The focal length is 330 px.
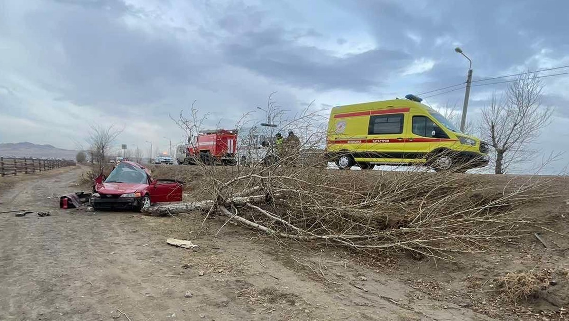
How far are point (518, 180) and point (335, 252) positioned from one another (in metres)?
4.52

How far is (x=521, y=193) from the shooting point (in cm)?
664

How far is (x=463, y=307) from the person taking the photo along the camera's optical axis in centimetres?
430

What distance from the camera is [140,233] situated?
7.23 m

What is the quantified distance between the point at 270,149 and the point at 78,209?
22.7 feet

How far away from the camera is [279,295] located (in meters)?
4.12

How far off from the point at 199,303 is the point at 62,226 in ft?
19.2

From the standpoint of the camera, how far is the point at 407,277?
5.45 meters

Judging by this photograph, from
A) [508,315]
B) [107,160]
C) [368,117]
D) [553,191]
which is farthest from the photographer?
[107,160]

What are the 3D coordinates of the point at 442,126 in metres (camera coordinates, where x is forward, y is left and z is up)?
(10.71, -5.16, 1.11)

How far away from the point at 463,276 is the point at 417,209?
1977 millimetres

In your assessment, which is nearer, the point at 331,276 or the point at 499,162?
the point at 331,276

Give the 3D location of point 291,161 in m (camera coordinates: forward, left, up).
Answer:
(7.89, -0.18, -0.02)

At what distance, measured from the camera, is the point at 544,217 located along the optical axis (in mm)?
5848

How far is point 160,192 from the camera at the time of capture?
1105cm

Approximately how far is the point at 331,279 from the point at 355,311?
111 centimetres

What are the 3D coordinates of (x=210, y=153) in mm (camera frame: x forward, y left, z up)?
(9844, 2233, 207)

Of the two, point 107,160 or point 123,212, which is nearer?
point 123,212

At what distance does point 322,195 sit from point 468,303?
3554 millimetres

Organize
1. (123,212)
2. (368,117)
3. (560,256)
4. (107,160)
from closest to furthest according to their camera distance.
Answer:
(560,256), (123,212), (368,117), (107,160)

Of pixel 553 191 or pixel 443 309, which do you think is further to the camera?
pixel 553 191

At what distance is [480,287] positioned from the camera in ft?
15.7

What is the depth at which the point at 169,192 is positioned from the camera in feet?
37.1
